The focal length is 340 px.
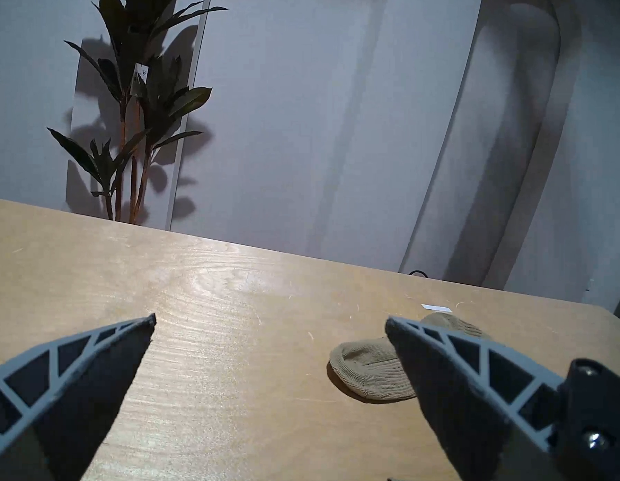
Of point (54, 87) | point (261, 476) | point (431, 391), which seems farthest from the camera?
point (54, 87)

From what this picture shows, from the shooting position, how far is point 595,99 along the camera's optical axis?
1.857 metres

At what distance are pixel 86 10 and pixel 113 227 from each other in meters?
1.573

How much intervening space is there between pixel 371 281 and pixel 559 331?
0.310 meters

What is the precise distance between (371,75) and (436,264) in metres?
1.268

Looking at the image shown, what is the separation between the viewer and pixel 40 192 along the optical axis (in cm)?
152.5

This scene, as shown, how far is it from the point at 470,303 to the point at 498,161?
1.913m

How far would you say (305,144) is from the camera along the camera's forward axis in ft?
5.828

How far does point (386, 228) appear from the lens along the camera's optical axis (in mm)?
1856

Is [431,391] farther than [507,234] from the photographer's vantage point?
No

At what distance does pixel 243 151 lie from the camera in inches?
67.72

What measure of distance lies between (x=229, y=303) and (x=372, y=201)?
152.5 centimetres

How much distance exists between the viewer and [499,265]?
2232mm

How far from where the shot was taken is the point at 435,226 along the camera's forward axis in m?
2.126

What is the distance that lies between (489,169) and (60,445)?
2384mm

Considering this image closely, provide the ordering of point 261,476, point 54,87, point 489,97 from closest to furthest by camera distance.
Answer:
point 261,476 → point 54,87 → point 489,97

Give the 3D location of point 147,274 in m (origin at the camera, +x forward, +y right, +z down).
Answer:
(0.341, -0.172, 0.037)

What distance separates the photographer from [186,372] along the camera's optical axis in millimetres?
235

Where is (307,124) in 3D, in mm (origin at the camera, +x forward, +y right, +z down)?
(1743, -7, -609)

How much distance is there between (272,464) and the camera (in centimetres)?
18.9

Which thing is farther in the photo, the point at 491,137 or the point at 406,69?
the point at 491,137

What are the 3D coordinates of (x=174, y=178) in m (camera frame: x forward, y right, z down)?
(1.558, -0.652, -0.301)

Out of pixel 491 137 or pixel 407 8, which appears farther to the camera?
pixel 491 137
